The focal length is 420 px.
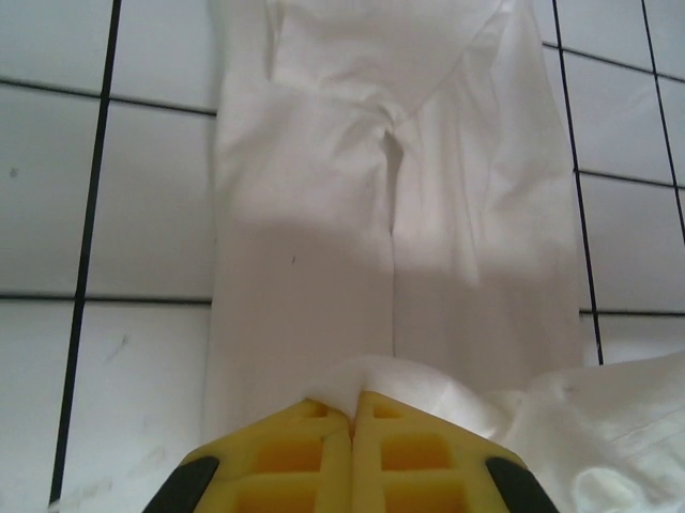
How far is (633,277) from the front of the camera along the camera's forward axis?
0.29 meters

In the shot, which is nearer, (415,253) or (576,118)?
(415,253)

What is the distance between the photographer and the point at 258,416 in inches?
7.85

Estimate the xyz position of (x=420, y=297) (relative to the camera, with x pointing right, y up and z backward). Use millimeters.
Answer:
(45, -22, -238)

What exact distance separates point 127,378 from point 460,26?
0.30 m

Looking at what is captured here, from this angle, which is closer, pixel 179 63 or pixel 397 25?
pixel 179 63

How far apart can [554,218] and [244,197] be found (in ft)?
0.67

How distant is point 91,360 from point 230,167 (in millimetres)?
112

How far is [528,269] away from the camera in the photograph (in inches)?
10.48

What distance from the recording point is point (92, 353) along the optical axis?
18.4 cm

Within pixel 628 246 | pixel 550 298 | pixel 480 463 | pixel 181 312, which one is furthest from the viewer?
pixel 628 246

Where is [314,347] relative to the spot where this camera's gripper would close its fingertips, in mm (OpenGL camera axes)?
(-15, -11, -121)

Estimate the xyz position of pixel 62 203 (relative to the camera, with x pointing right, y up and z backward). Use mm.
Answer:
(-127, 25, -192)

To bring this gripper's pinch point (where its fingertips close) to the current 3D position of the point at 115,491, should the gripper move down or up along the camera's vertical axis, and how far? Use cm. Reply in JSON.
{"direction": "down", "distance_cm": 6.4}

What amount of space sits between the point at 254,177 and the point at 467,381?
0.16m

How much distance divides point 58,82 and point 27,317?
113 millimetres

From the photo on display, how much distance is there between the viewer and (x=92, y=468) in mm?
176

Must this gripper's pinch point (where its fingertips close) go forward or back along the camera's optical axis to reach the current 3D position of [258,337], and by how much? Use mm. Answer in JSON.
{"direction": "forward", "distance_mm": 113}

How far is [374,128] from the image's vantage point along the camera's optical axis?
0.827 ft

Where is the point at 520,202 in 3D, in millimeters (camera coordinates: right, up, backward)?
(118, 37, -275)

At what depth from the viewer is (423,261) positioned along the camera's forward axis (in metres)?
0.24

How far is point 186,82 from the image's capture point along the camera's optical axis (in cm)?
22.2

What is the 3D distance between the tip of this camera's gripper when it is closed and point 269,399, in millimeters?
119

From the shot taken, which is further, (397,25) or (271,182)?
(397,25)

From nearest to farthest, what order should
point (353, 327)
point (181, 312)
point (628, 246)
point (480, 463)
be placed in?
point (480, 463)
point (181, 312)
point (353, 327)
point (628, 246)

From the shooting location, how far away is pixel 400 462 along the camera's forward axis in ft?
0.24

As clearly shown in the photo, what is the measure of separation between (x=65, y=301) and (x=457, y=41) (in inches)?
11.05
